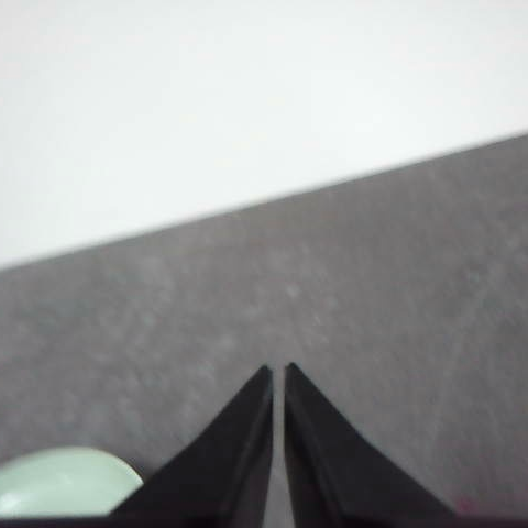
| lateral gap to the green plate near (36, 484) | left 16.4 centimeters |
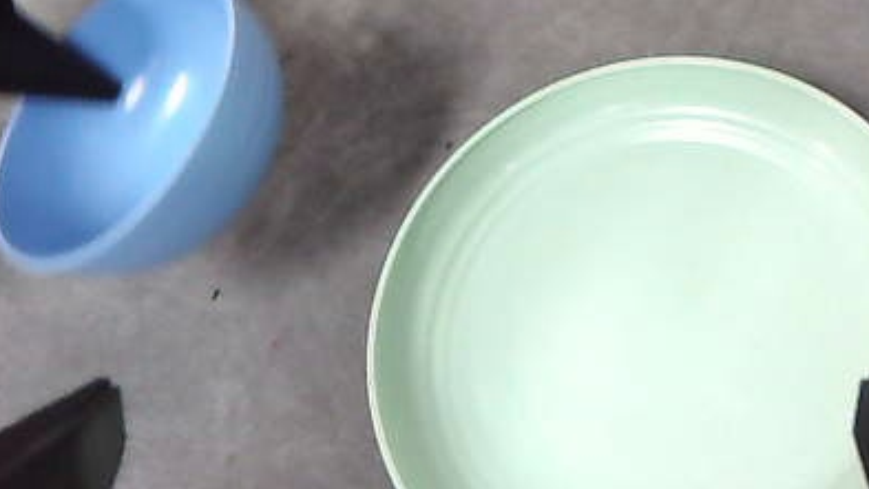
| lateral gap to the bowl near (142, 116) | left 15.5 centimeters |
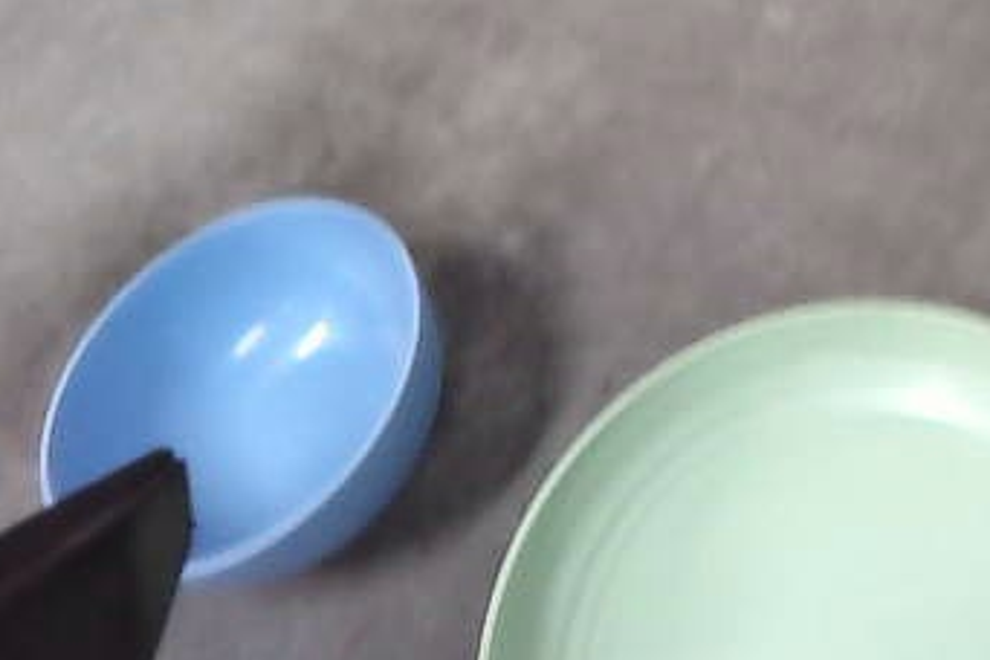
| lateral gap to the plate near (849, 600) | right 4.9 centimeters |
